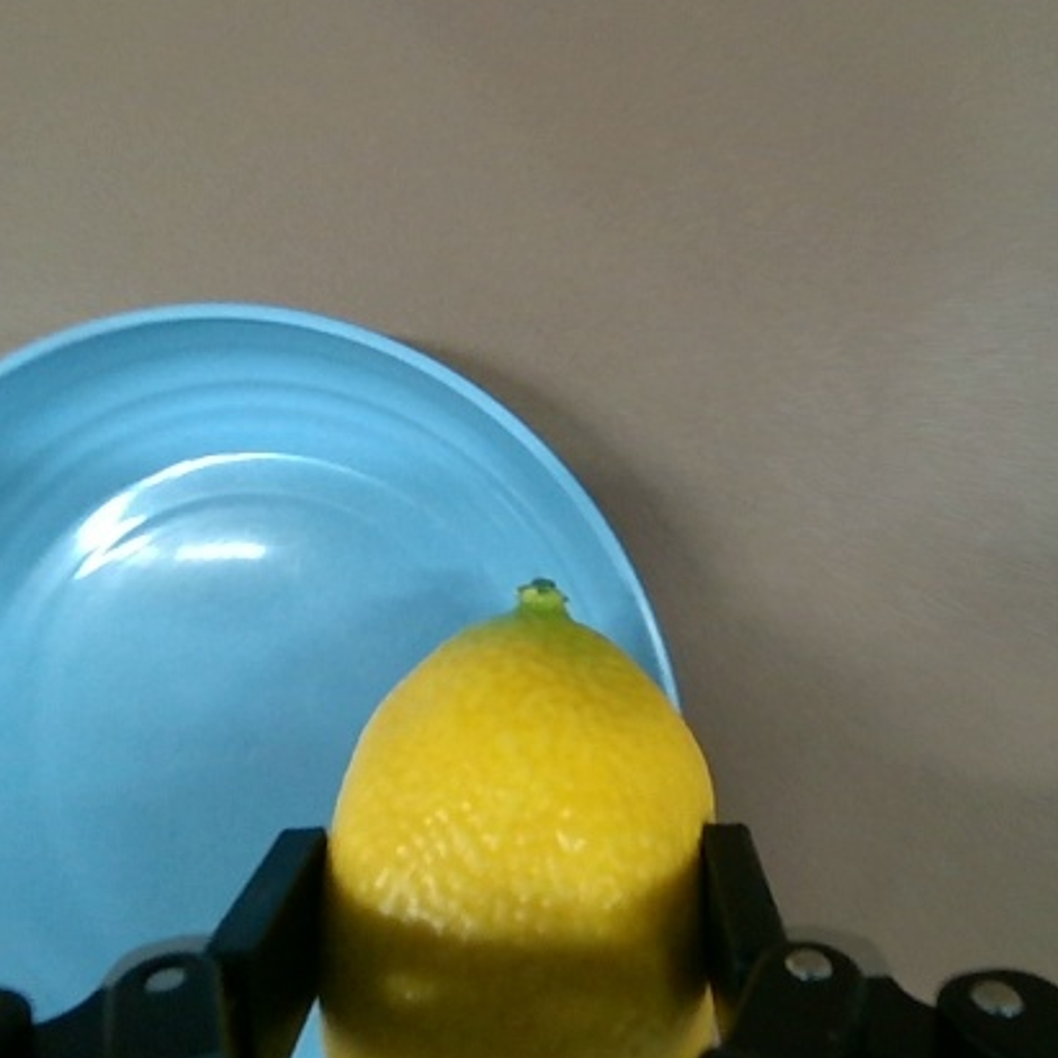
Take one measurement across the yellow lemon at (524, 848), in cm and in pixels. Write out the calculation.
Real span ≈ 5.1 cm
Edge pixels: (328, 848), (698, 848)
Span in pixels = 698 - 328 = 370 px
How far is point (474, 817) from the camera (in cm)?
12.8
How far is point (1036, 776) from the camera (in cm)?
21.4
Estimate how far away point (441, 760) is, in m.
0.135
